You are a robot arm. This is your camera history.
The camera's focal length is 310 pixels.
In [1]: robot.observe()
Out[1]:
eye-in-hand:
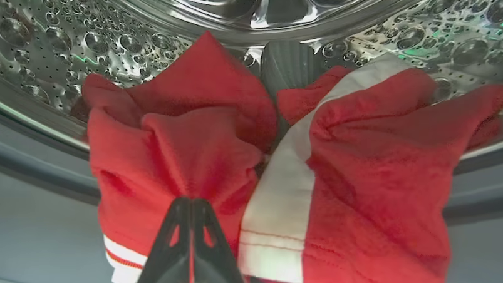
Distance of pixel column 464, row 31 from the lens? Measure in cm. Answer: 29.8 cm
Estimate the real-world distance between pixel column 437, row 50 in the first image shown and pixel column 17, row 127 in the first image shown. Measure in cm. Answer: 33.1 cm
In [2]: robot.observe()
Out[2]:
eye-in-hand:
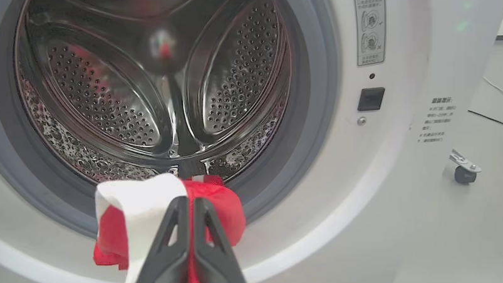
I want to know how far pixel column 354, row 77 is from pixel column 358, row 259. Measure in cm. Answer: 22.5 cm
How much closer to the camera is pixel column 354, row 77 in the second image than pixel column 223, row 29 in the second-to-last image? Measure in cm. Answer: 8.4 cm
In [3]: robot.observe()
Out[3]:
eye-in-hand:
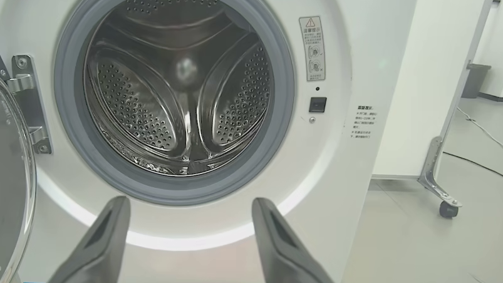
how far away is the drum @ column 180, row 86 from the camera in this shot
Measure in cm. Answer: 51.6 cm
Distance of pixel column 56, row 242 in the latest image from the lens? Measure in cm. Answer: 45.1 cm
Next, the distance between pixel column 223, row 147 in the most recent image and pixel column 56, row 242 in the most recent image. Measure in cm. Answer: 32.5 cm
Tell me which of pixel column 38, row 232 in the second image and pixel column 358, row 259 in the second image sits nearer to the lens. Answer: pixel column 38, row 232 in the second image
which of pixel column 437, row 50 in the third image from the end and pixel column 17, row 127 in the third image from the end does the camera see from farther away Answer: pixel column 437, row 50 in the third image from the end
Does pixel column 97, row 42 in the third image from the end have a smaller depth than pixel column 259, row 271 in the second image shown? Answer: yes
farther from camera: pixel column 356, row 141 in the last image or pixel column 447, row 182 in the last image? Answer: pixel column 447, row 182 in the last image
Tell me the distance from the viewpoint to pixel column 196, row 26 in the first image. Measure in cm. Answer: 40.1 cm
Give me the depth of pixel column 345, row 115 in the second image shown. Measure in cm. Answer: 33.9 cm
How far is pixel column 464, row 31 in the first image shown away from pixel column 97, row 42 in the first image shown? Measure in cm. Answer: 34.1 cm
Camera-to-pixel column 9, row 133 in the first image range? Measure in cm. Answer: 12.9 cm
